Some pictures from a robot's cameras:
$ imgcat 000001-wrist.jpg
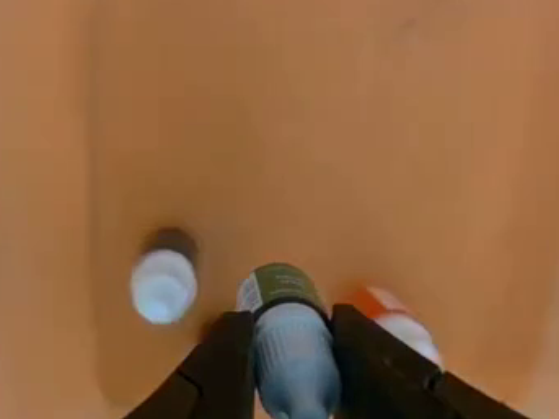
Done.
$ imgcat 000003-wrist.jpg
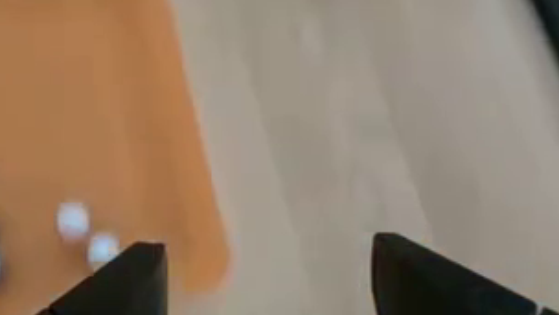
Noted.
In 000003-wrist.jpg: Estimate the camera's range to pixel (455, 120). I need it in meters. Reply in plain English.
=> Seen from the camera, pixel (455, 120) lies at a depth of 0.456 m.
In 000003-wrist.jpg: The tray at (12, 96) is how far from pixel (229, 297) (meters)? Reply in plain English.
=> Pixel (229, 297) and the tray at (12, 96) sit about 0.195 m from each other.
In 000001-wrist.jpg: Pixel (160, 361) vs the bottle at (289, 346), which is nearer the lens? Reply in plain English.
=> Looking at pixel (160, 361) and the bottle at (289, 346), the camera sits closer to the bottle at (289, 346).
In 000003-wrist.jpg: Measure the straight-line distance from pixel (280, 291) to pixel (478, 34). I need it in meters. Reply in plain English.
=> Pixel (280, 291) and pixel (478, 34) are 0.268 m apart.
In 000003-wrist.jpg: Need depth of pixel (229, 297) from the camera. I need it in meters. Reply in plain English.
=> Pixel (229, 297) lies at roughly 0.368 m from the camera.
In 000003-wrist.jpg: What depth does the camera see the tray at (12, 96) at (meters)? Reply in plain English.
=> The tray at (12, 96) is at a depth of 0.379 m.
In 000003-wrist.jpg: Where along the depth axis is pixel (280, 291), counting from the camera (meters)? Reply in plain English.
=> The camera is separated from pixel (280, 291) by 0.377 m.
